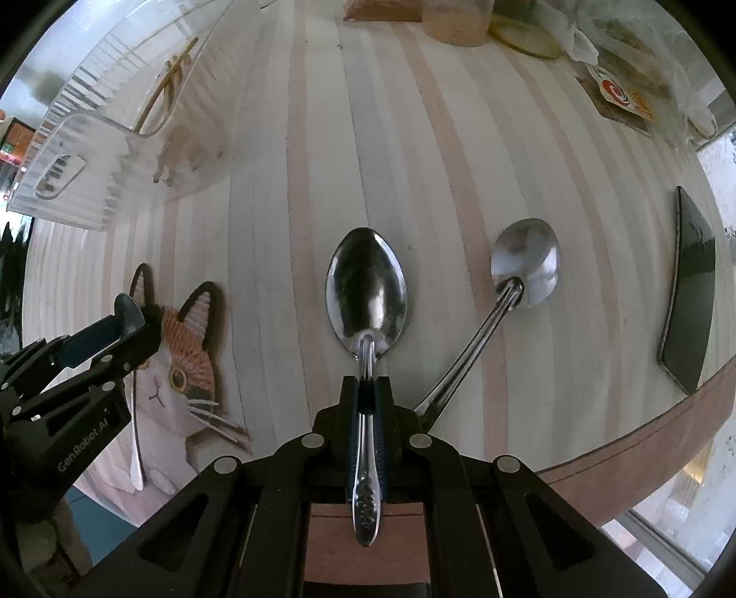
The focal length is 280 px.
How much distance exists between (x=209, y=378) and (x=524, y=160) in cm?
21.6

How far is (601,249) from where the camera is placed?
0.390 ft

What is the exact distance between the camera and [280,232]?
5.42 inches

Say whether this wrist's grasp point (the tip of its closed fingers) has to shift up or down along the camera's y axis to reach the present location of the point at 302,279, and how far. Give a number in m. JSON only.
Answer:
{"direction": "up", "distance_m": 0.053}

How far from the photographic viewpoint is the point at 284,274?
136mm

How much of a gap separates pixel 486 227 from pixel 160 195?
21.2 centimetres

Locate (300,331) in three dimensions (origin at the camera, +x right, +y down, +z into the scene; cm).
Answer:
(-3.2, 0.9, 13.4)

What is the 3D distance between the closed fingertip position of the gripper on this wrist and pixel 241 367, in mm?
67

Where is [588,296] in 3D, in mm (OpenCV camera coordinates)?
(120, -9, 119)

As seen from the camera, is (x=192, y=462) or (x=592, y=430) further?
(x=192, y=462)

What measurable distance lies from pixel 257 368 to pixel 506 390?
123 mm

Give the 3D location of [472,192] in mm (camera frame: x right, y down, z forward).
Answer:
(54, -61, 129)

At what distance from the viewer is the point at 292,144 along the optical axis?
140 mm

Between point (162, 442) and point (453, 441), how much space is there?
0.182 metres

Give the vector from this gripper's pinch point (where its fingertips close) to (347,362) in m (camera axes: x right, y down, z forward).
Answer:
(-0.010, -0.014, 0.001)

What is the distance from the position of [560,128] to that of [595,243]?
8.3 centimetres

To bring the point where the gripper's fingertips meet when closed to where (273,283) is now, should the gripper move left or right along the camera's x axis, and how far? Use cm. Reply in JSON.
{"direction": "left", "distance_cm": 4.8}

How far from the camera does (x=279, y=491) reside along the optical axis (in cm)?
5.3

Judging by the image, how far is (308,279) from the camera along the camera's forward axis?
13.5 cm

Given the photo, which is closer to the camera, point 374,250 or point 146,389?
point 374,250

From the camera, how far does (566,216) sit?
0.401ft

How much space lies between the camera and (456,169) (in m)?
0.130

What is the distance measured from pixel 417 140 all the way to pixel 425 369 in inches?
4.73

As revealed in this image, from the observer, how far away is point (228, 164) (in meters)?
0.145
